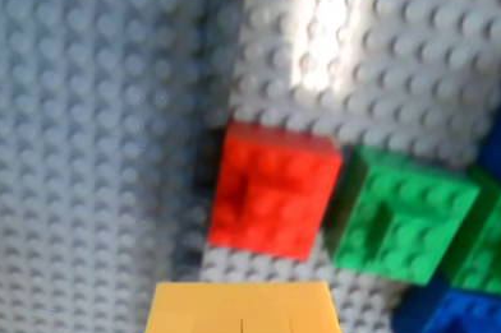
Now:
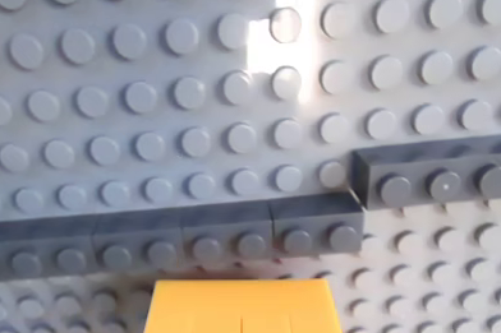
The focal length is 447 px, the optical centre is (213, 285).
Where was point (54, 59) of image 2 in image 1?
out of view
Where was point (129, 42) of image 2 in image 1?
out of view
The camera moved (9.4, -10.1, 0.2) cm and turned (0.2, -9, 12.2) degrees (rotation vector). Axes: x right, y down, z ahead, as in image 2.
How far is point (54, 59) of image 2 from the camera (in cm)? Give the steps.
Same point in image 1: out of view, so can't triangulate
Depth by eye ≈ 6.7 cm
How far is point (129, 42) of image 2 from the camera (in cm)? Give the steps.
Same point in image 1: out of view, so can't triangulate
Depth by eye ≈ 6.5 cm
